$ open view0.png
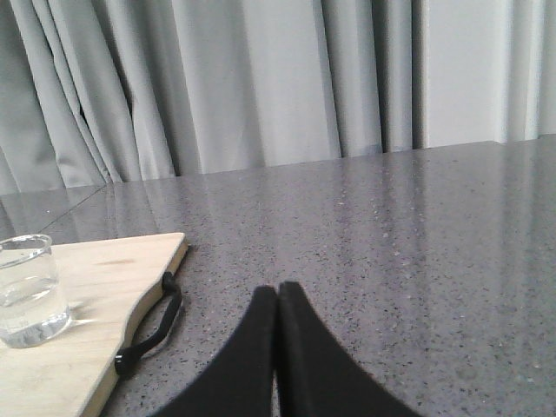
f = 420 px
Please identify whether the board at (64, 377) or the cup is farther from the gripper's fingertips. the cup
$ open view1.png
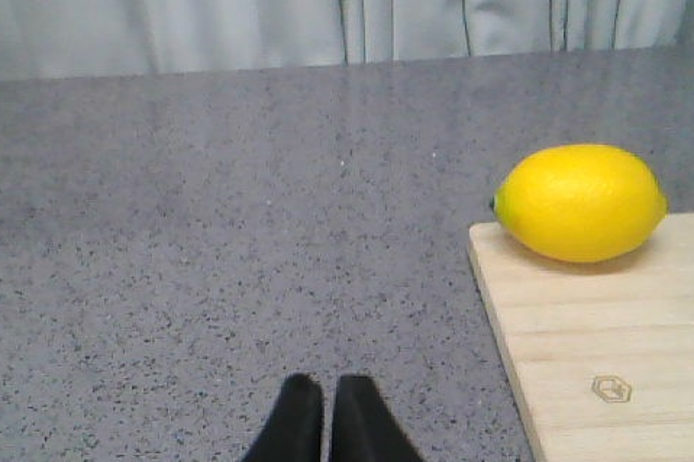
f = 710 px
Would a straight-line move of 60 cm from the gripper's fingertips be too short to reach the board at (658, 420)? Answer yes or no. no
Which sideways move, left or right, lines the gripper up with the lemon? right
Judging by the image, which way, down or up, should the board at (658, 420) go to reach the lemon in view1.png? up
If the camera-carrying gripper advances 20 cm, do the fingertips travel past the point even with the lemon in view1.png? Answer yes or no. no
